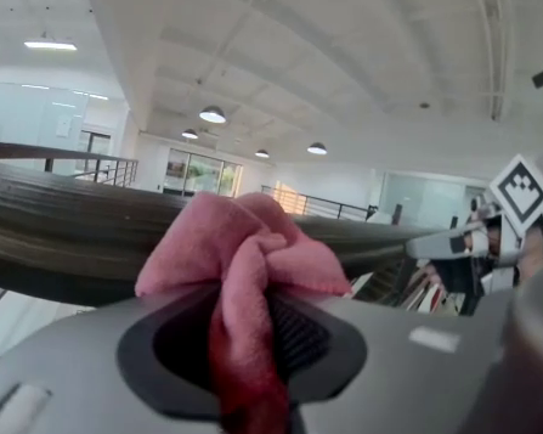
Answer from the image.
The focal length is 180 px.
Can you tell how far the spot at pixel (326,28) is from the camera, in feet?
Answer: 6.6 feet
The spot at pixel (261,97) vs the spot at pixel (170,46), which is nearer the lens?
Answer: The spot at pixel (170,46)
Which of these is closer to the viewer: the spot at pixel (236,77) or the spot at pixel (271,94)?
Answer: The spot at pixel (236,77)
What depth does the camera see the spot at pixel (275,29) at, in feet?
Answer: 7.1 feet
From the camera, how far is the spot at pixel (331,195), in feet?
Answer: 20.1 feet
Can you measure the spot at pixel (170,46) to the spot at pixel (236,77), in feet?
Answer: 5.7 feet
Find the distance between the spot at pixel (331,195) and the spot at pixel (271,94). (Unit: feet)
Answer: 12.1 feet
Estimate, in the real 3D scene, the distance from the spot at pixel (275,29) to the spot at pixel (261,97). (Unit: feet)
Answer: 8.0 feet
